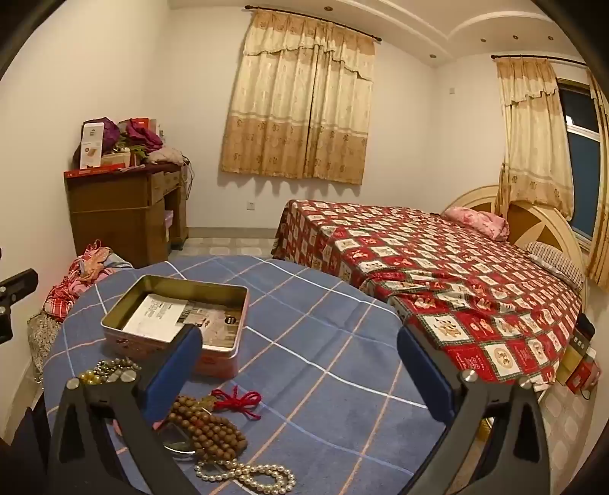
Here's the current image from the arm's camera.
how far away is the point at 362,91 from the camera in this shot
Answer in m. 2.01 meters
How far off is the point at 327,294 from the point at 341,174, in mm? 2202 millimeters
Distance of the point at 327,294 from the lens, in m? 0.46 meters
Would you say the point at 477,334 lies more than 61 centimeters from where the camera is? No
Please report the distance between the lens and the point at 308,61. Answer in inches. 69 inches
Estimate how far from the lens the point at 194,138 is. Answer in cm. 191 centimeters
